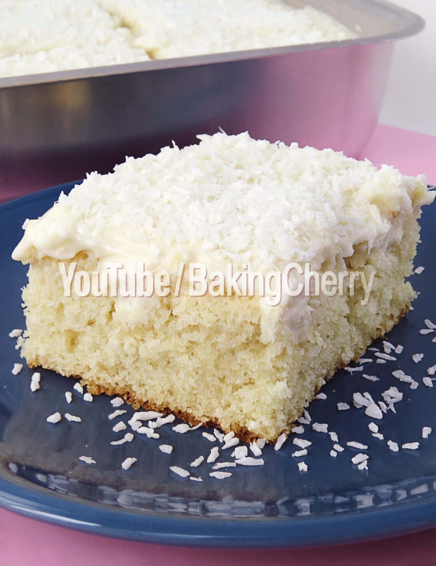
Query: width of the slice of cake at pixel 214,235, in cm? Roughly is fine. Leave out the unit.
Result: 7
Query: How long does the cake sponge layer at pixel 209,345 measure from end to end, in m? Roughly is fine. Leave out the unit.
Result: 0.09
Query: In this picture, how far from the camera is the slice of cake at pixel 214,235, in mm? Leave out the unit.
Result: 238
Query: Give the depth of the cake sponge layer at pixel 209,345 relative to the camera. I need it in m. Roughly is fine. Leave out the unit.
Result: 0.24
